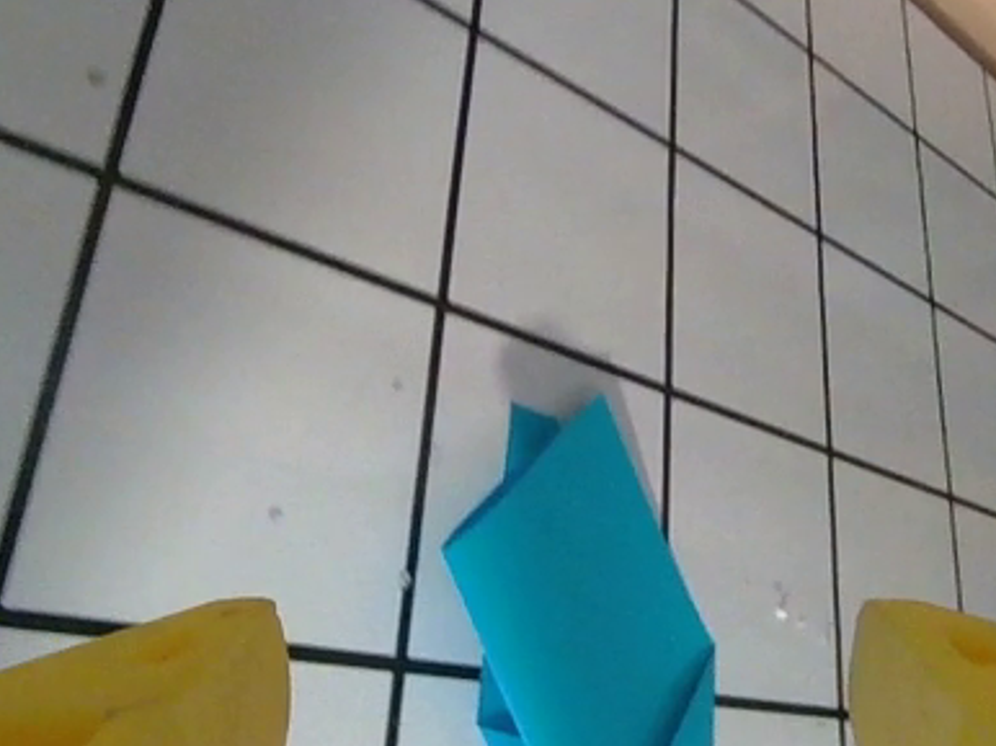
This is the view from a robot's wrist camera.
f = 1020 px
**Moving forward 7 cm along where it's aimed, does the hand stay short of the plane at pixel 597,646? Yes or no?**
yes

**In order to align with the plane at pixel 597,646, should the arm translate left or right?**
right

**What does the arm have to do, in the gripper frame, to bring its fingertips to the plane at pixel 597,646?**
right: 1.1 cm, down: 15.4 cm, forward: 14.8 cm

